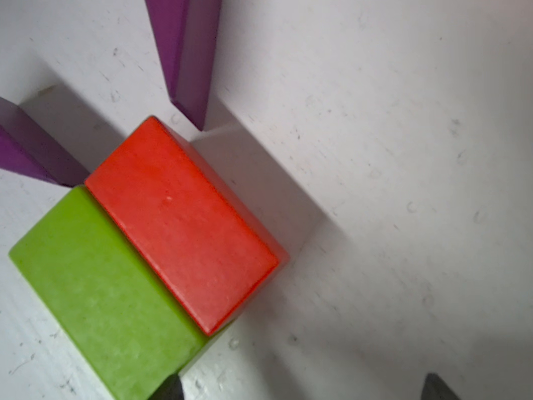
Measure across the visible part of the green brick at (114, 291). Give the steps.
Actual size: about 2.9 cm
Edges: (66, 330), (147, 265)
Size in pixels = sqrt((147 - 66)^2 + (330 - 265)^2) = 104 px
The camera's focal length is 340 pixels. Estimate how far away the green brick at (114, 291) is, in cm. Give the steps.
Depth = focal length * actual size / size in pixels = 340 * 2.9 / 104 = 9.5 cm
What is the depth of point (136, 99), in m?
0.138
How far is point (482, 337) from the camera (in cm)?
11.9
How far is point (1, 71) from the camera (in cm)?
14.3
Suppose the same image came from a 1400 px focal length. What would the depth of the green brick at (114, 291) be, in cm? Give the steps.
Depth = focal length * actual size / size in pixels = 1400 * 2.9 / 104 = 39.0 cm
